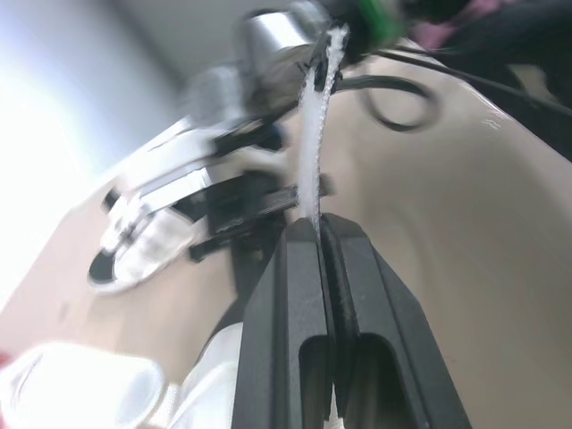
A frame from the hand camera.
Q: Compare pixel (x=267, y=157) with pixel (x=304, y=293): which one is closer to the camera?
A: pixel (x=304, y=293)
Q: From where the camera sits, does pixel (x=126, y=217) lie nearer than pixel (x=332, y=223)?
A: no
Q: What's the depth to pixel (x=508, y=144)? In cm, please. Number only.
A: 24.0
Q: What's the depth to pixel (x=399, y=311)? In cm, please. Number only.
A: 6.3
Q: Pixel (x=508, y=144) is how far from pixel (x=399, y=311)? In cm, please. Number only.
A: 23.0
